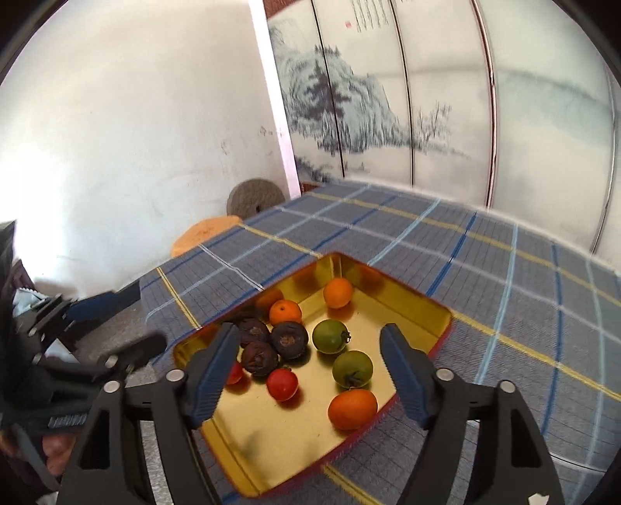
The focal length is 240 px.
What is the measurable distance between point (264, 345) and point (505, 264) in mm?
382

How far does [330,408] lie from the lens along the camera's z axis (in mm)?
168

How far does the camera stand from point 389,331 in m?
0.10

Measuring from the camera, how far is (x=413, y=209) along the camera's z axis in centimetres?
48.8

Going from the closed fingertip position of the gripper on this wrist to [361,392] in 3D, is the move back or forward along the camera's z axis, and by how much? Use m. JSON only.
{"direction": "forward", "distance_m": 0.039}

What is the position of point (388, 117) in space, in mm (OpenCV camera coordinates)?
(410, -750, 1013)

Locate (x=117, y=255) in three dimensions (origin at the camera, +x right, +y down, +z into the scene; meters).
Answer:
(-1.311, -0.061, 1.249)

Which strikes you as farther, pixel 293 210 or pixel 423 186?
pixel 423 186

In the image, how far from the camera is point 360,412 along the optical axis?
153 millimetres

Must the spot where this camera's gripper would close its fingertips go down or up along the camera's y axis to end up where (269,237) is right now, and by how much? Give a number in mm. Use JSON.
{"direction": "up", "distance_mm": 89}

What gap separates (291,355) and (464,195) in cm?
95.7

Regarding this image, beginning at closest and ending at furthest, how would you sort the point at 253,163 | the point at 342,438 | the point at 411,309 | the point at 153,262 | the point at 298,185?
the point at 342,438, the point at 411,309, the point at 153,262, the point at 253,163, the point at 298,185

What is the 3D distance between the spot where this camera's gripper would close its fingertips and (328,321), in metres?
0.11

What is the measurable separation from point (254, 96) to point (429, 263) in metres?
1.74

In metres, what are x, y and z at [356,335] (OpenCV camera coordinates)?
(0.053, 0.080, 0.254)

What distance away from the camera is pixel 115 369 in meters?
0.09

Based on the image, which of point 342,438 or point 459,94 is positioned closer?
point 342,438

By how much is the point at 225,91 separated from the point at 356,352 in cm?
177.4

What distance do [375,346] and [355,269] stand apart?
0.10 m

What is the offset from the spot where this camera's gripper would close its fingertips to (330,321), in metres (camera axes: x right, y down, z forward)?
(0.020, 0.021, 0.107)

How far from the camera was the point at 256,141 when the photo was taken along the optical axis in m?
1.60

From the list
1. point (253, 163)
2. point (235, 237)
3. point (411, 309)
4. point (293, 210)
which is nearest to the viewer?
point (411, 309)

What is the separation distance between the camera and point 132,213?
1.23m

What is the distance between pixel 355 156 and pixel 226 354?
144.3 cm

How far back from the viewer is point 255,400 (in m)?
0.21

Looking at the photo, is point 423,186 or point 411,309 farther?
point 423,186

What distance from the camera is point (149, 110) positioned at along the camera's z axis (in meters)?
1.01
